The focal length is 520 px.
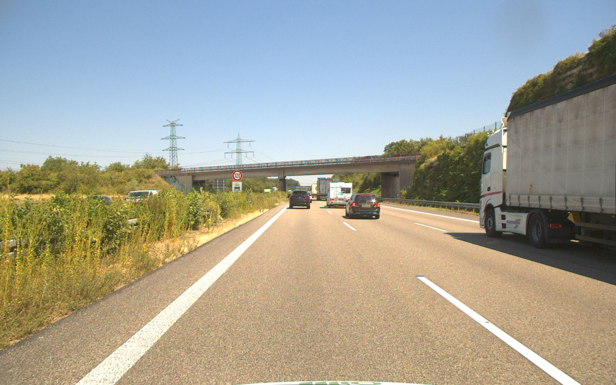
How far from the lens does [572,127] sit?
13237mm

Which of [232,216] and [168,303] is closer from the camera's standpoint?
[168,303]

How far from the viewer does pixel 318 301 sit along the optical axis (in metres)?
7.31

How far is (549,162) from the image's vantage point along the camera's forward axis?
47.0 ft

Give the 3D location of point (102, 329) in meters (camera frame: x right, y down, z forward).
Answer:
(-2.31, 1.47, 5.69)

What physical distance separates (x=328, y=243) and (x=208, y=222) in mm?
8364

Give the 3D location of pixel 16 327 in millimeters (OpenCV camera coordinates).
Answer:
(-3062, 1361, 5352)

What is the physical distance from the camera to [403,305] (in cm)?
712

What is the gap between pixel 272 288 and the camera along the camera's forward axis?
324 inches

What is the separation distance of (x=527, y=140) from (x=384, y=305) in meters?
10.7

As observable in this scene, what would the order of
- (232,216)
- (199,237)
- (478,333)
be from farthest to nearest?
1. (232,216)
2. (199,237)
3. (478,333)

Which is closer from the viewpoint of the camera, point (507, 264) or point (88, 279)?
point (88, 279)

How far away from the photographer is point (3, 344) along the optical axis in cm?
496

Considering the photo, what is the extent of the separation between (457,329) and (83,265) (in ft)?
18.7

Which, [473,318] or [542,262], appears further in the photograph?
[542,262]

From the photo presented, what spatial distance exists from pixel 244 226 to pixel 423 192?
5007 cm

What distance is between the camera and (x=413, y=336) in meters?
5.64

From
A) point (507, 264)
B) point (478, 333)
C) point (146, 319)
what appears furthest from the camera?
point (507, 264)

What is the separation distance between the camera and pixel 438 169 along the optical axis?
63.6 meters

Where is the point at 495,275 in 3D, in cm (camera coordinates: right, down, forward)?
(342, 154, 969)

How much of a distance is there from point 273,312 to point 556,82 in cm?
4746

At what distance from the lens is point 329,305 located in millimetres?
7051

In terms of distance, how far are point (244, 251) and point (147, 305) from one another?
6.53 m
